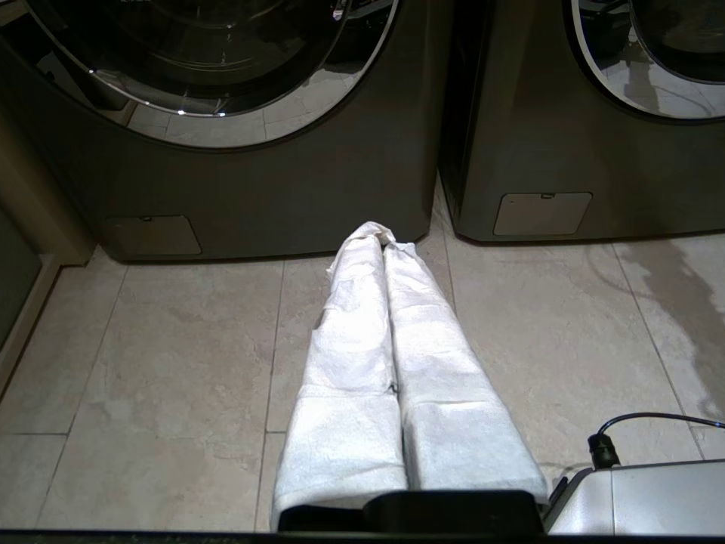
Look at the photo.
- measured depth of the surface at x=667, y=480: 50.6cm
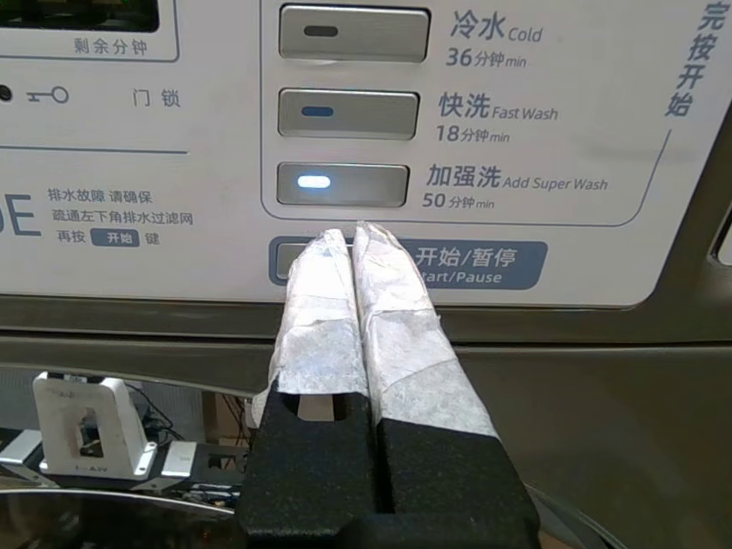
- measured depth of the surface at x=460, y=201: 13.7cm
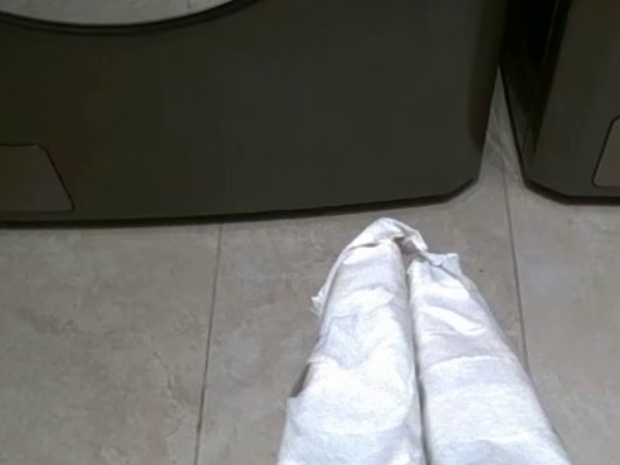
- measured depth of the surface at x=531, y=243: 94.1cm
